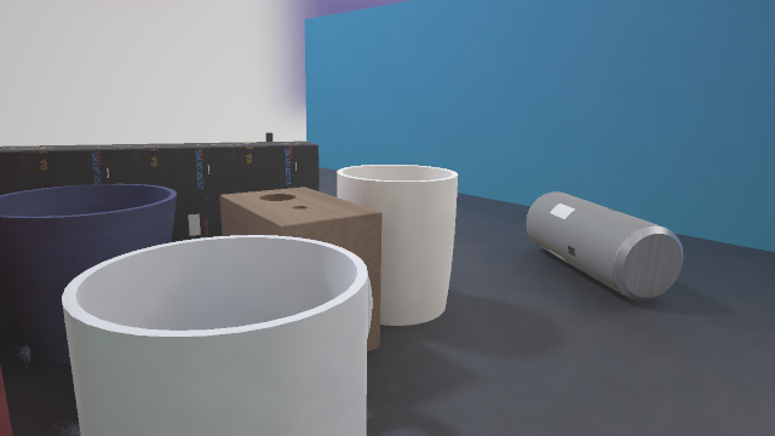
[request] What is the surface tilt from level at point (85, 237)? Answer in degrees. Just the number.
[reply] 80
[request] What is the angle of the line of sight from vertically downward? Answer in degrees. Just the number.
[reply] 77
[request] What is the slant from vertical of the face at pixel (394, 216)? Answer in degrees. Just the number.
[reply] 0
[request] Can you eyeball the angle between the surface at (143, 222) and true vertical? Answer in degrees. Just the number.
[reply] 10
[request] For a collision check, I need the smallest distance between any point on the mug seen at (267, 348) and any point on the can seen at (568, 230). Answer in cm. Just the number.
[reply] 19.4
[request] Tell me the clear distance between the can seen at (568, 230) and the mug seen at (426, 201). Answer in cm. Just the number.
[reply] 10.7
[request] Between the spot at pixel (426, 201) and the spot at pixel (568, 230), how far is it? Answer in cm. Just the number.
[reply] 16.0
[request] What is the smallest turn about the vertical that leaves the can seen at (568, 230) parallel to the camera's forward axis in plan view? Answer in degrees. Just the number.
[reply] 12
